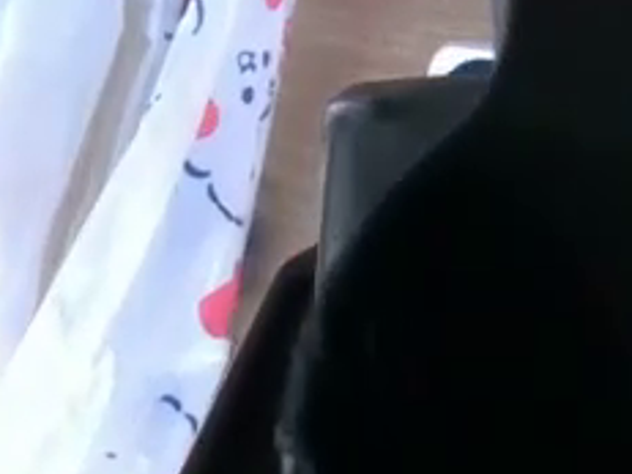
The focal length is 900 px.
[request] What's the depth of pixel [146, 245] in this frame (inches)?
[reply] The depth is 10 inches.
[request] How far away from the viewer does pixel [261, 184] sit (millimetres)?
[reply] Approximately 313 millimetres.
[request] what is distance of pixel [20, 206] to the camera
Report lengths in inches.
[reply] The camera is 15 inches from pixel [20, 206].
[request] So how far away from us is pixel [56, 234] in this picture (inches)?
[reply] Depth: 15 inches.
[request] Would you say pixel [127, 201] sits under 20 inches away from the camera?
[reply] Yes
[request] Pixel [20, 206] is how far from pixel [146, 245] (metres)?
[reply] Looks like 0.15 metres.
